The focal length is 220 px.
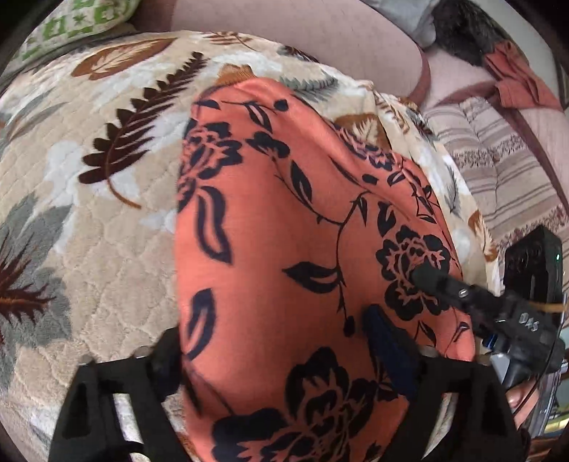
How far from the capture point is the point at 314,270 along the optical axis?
0.09 m

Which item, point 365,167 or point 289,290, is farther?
point 365,167

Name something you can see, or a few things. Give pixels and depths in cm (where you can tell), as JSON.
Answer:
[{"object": "beige leaf-patterned blanket", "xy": [103, 178], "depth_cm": 11.5}, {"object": "striped cloth", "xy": [501, 171]}]

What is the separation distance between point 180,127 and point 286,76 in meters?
0.19

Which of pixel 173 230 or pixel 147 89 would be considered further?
pixel 147 89

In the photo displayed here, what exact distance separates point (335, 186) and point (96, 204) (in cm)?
15.6

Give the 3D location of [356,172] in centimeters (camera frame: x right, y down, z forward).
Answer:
(5.2, -4.3, 15.2)

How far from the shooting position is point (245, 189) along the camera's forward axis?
91mm

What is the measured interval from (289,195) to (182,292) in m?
0.06

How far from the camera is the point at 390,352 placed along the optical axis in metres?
0.08

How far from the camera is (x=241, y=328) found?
2.71 inches

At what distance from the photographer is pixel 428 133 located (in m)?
0.44

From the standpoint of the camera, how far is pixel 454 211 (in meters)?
0.30

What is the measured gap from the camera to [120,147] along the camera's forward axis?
0.13 metres

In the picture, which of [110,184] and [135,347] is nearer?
[135,347]

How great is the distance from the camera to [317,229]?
104mm

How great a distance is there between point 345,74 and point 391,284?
508 mm

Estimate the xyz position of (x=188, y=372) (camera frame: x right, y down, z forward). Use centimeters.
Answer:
(-3.5, 5.1, 6.3)
